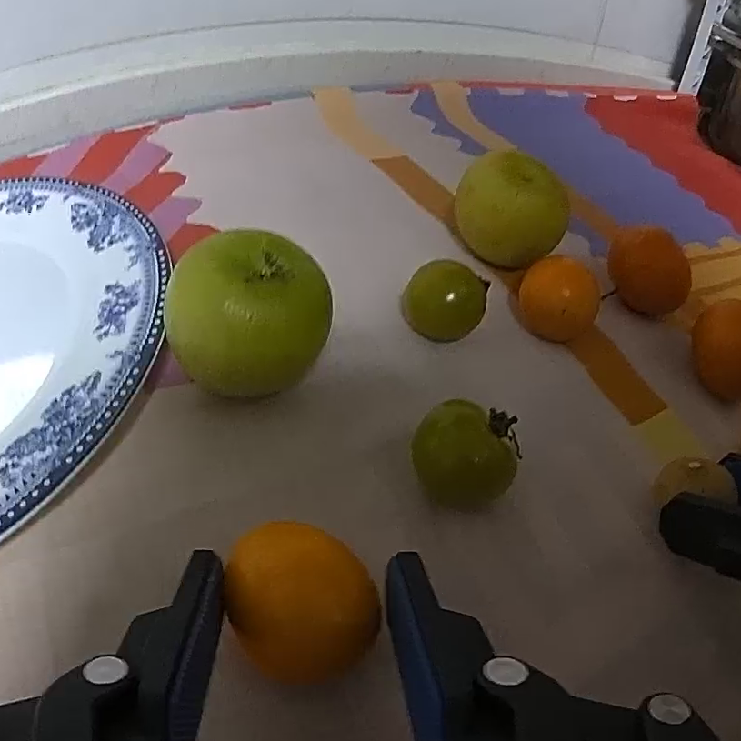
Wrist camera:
- the round green apple at pixel <247, 302> width across (inches): 1.8
